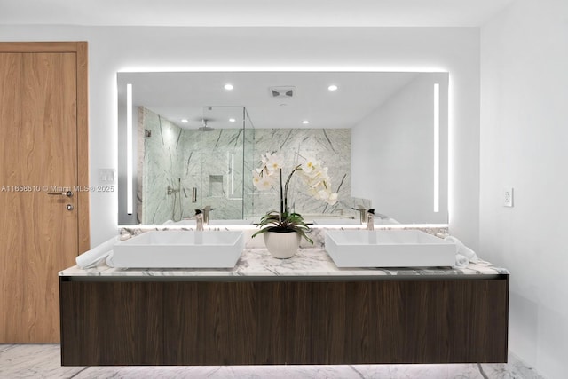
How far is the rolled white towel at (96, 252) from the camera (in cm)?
160.7
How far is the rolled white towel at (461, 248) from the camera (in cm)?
171.0
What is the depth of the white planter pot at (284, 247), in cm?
174.0
